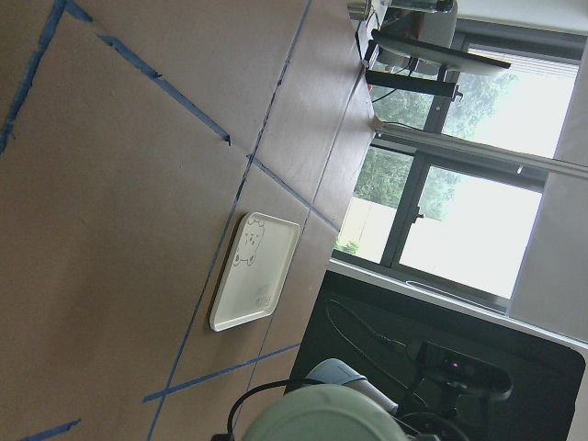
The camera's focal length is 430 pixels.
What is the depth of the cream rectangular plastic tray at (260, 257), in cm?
84.5
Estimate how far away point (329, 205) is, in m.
1.238
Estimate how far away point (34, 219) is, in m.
0.365
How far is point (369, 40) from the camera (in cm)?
113.8
